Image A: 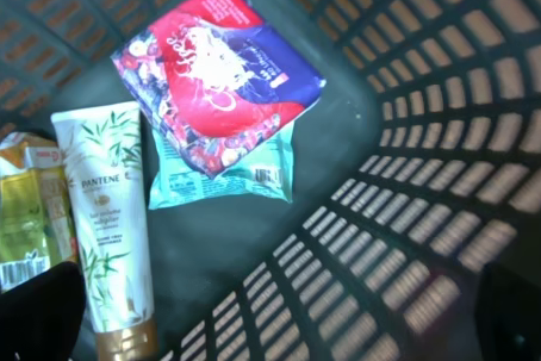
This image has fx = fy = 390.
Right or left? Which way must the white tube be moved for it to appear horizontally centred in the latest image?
right

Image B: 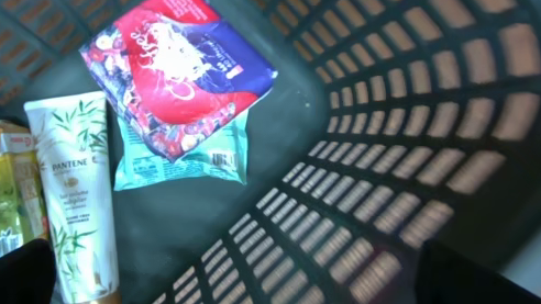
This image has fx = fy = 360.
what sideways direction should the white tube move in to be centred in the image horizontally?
right

